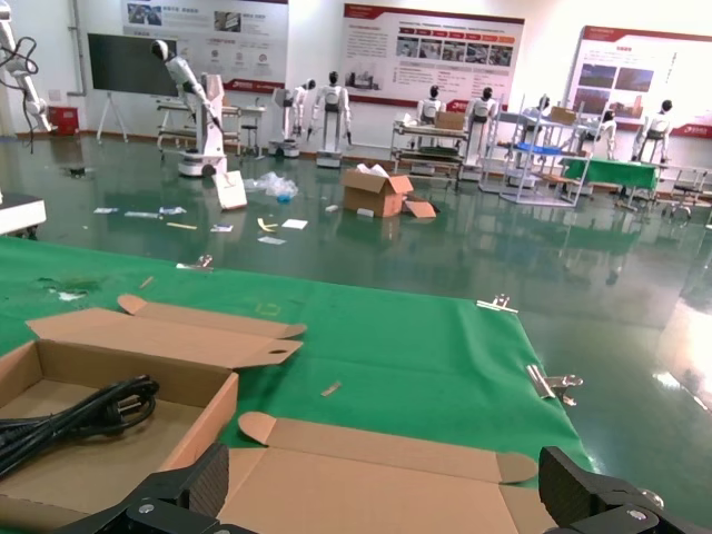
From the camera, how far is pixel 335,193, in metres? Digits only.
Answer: 5.529
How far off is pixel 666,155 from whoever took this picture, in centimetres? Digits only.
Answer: 654.7
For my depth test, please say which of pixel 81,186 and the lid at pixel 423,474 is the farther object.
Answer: pixel 81,186
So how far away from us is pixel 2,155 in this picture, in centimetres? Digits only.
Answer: 550.6
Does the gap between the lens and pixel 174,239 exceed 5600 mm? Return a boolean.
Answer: false
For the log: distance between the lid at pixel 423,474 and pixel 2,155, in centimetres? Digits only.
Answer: 705.9
